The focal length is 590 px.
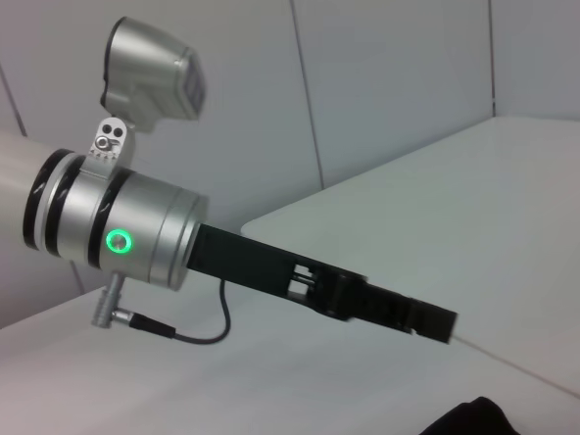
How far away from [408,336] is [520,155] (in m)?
0.496

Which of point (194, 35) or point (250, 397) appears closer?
point (250, 397)

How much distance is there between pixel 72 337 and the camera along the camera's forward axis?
2.158ft

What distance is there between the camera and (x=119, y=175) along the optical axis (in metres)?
0.326

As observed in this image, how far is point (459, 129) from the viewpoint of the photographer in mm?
1086

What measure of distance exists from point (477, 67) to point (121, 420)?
85.3 cm

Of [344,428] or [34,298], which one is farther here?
[34,298]

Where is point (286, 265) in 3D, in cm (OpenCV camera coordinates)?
(-0.2, 2.7, 33.9)

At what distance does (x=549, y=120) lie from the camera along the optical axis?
1.035 metres

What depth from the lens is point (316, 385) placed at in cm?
49.7

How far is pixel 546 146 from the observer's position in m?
0.930

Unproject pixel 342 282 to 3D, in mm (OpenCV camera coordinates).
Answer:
(30, 37, 337)

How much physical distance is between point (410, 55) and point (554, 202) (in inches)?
14.66

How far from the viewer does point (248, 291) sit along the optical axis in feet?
2.223

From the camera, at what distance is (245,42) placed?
843 millimetres

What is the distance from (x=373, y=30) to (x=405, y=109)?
0.147 m

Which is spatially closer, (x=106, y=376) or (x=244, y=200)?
(x=106, y=376)

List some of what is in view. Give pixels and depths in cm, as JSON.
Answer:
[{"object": "shirt", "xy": [473, 430], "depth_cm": 41.1}]
